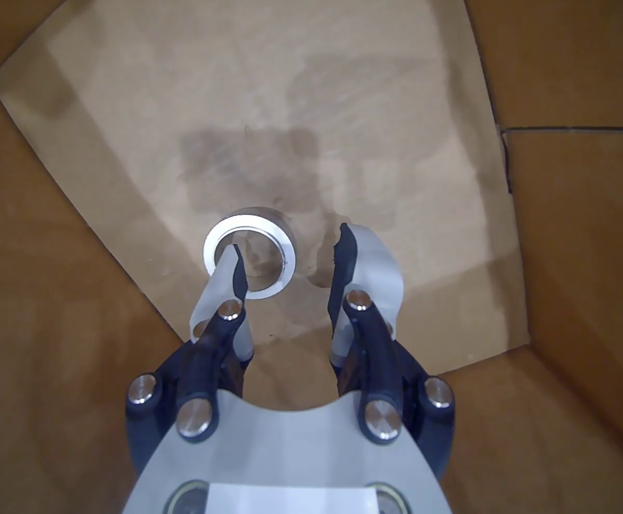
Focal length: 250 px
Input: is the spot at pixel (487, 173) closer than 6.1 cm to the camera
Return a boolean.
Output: false
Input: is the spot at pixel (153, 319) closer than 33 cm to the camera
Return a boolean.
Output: true
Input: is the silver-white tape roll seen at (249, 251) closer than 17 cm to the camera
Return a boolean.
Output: true
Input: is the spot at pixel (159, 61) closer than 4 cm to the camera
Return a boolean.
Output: false
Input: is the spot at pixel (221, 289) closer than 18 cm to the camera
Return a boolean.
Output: true
